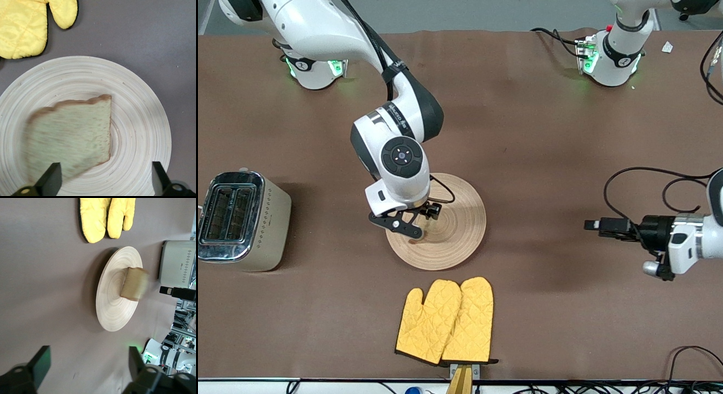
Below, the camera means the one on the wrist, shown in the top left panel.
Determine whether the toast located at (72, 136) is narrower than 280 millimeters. Yes
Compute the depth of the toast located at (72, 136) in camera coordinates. 26.9 centimeters
